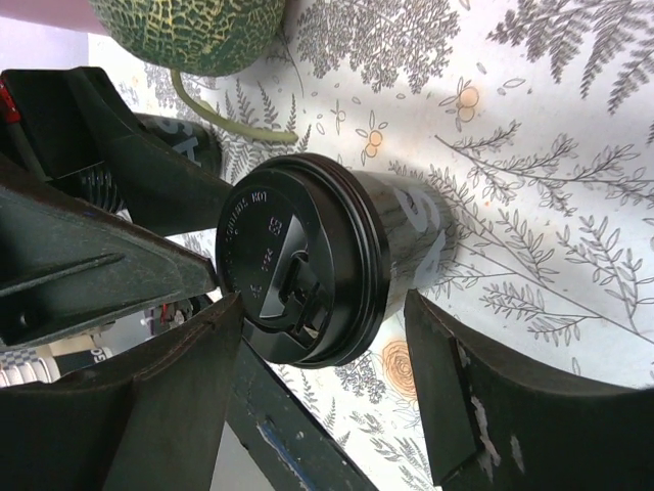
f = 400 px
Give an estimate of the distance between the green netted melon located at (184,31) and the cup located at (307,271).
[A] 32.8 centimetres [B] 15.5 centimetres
B

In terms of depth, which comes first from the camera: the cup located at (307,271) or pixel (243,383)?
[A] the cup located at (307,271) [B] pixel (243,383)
A

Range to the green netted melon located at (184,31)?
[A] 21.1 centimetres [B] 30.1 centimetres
A

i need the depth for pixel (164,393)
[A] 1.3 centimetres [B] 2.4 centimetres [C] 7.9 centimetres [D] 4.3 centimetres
C

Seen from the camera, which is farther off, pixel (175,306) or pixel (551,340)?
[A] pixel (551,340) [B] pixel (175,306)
B

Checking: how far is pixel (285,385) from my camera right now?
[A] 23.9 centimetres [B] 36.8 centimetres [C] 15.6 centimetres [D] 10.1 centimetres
B

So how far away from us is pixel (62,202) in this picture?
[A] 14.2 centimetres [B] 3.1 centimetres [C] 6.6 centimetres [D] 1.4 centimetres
A

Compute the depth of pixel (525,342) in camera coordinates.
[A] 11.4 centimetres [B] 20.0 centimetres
B

